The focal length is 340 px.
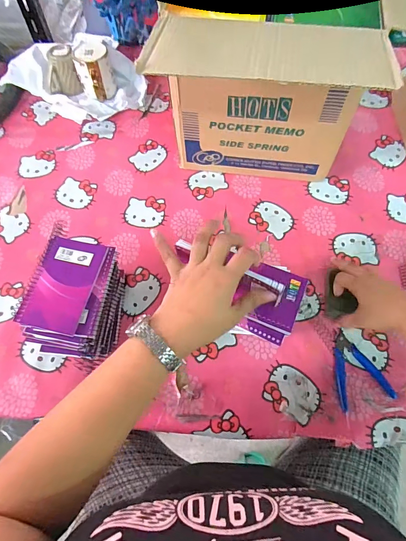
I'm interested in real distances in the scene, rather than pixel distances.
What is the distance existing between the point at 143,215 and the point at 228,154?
0.203 m

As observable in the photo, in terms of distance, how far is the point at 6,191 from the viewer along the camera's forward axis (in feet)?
2.278

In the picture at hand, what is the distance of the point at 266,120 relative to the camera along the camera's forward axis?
0.568 meters

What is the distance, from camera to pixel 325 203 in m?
0.661

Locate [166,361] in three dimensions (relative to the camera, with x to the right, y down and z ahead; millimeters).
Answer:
(-35, 87, 321)

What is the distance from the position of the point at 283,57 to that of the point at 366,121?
1.479 ft

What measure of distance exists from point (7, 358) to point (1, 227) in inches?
10.49

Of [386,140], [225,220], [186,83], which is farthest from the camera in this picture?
[386,140]

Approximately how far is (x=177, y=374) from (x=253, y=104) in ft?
1.485

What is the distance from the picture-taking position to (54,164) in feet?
2.384

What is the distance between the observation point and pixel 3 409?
51.1 cm

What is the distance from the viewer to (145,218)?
663 mm

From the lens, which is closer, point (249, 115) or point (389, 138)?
point (249, 115)

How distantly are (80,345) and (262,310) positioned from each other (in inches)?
9.45

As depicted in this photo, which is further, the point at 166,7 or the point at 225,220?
the point at 225,220

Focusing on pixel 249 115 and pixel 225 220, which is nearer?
pixel 249 115

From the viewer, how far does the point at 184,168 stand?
0.707 metres

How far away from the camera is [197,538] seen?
0.764ft

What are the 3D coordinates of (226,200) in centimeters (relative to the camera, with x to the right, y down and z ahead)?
(4.6, -14.0, 67.1)

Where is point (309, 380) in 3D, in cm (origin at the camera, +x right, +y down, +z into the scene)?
(16.5, 17.1, 52.1)

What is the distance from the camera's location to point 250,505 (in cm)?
26.2

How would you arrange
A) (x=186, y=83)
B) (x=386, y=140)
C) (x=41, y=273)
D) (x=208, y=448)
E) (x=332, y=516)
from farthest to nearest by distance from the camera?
(x=208, y=448) > (x=386, y=140) > (x=186, y=83) > (x=41, y=273) > (x=332, y=516)

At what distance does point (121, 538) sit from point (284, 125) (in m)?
0.584
